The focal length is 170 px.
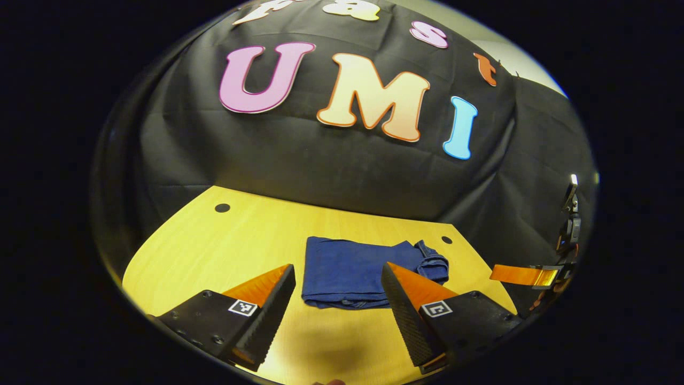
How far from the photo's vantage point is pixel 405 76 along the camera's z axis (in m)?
0.373

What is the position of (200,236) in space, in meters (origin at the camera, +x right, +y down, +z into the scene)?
(-0.397, 0.126, 0.344)

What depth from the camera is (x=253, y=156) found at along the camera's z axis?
52.9 cm

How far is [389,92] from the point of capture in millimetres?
411

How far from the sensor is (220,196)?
550 millimetres

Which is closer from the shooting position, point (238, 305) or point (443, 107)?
point (238, 305)

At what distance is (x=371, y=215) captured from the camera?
2.136ft

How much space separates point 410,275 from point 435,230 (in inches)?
24.27

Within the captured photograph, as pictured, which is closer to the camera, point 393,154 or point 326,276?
point 326,276

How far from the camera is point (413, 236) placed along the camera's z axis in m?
0.566

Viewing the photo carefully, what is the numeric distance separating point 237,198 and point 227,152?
203 millimetres

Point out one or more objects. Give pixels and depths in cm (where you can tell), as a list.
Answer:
- dark blue jeans (355, 271)
- wooden table (224, 251): 33.3 cm

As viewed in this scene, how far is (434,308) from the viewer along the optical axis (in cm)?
6.2

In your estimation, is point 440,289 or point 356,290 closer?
point 440,289

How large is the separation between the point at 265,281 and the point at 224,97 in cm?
61.3

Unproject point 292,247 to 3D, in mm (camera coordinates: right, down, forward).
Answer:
(-131, 151, 417)

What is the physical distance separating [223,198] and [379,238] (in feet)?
1.965

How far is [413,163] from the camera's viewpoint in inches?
21.12
